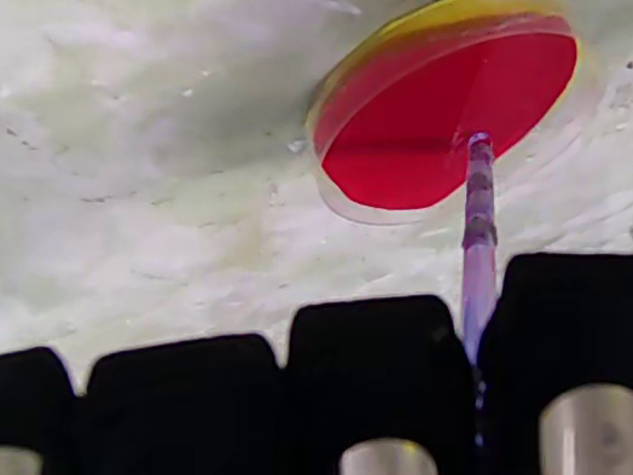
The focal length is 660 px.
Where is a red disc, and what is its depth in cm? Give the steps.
Location: (486, 82)
Edge pixels: (336, 184), (551, 17)
Size in pixels = √((551 − 336)² + (184 − 17)²) = 272 px
Physical size ≈ 7.4 cm
Distance = focal length × physical size / size in pixels = 660 × 7.4 / 272 = 18.0 cm
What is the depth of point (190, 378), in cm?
7.1
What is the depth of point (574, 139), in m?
0.24
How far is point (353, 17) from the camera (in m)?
0.15
